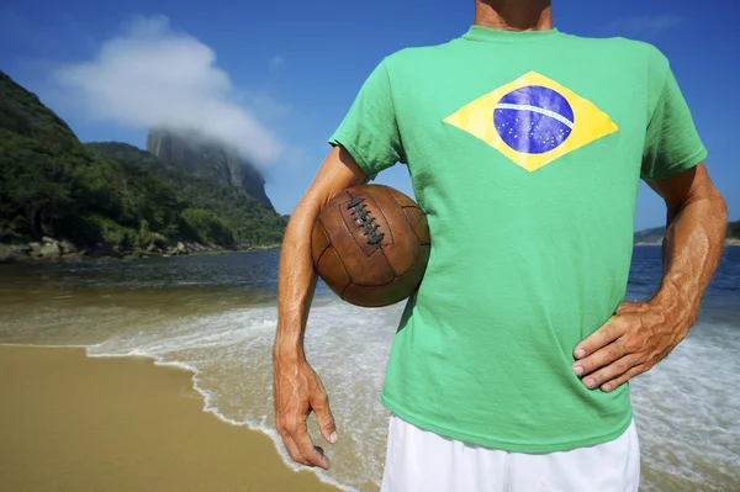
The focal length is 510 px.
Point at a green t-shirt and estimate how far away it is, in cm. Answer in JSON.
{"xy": [518, 222], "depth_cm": 78.6}
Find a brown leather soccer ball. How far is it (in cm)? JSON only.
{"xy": [371, 246], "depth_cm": 95.0}
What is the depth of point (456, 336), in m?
0.813
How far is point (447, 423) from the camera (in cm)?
81.2
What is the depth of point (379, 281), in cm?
94.8
